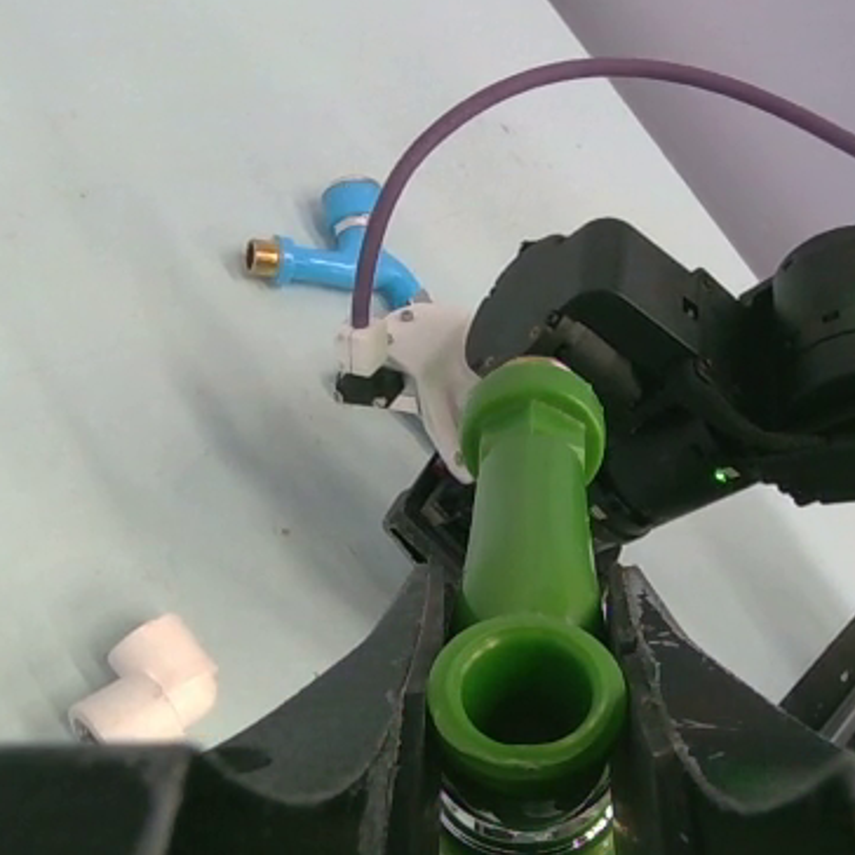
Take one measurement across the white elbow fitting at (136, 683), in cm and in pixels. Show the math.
Real span ≈ 4.3 cm
Edge pixels: (109, 660), (186, 726)
Span in pixels = √((186 − 109)² + (726 − 660)²) = 101 px
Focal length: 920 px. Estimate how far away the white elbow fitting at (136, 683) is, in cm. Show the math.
Distance from the camera = focal length × real span / span in pixels = 920 × 4.3 / 101 = 39.2 cm
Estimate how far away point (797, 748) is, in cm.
8.4
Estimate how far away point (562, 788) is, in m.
0.107
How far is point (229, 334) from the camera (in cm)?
50.4
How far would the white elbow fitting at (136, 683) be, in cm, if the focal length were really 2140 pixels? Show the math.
Distance from the camera = focal length × real span / span in pixels = 2140 × 4.3 / 101 = 91.1 cm
